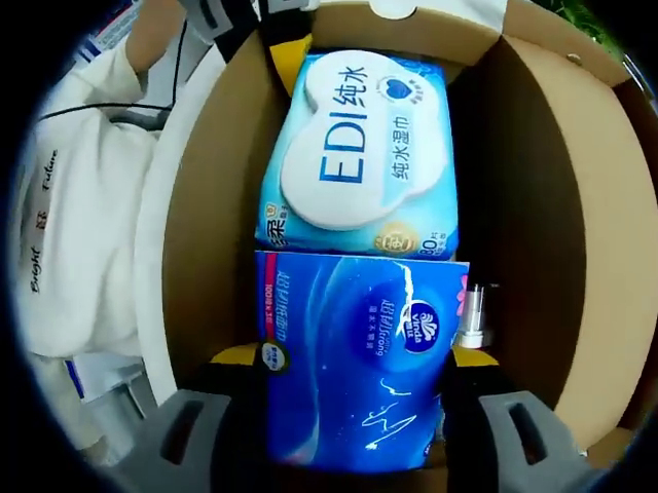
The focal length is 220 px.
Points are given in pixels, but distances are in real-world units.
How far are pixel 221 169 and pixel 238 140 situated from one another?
0.02 meters

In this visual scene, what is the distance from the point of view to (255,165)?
0.10 meters

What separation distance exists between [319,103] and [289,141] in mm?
24

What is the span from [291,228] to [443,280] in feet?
0.22

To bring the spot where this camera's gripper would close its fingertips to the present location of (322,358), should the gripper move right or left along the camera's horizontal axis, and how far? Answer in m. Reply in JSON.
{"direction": "left", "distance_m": 0.022}

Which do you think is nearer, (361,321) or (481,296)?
(361,321)

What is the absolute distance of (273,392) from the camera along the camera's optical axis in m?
0.08

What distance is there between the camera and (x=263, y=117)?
100 millimetres

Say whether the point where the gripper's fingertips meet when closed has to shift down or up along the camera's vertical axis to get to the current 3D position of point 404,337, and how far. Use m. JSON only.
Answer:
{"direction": "up", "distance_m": 0.021}

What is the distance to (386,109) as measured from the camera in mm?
85

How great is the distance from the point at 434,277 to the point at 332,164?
0.06m

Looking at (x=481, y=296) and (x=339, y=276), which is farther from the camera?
(x=481, y=296)

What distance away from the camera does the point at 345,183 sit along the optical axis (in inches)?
3.30

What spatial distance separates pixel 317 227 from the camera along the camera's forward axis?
8.8cm

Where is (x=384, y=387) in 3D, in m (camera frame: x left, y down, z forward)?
(-0.015, 0.058, 0.078)

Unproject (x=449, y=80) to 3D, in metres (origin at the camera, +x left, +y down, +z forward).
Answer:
(-0.082, -0.137, 0.119)

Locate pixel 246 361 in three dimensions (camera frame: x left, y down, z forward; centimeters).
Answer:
(4.5, 4.9, 7.9)

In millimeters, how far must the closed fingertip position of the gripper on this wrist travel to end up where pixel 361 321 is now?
56

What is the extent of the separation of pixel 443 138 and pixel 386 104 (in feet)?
0.10

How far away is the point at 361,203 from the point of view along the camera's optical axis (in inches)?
3.29

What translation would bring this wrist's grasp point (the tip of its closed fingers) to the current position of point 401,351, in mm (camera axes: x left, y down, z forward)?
(-10, -15, -49)

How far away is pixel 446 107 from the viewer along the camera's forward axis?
0.09 m

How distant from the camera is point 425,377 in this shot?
0.08m

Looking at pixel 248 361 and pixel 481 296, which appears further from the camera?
pixel 481 296

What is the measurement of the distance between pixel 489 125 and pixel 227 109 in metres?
0.16
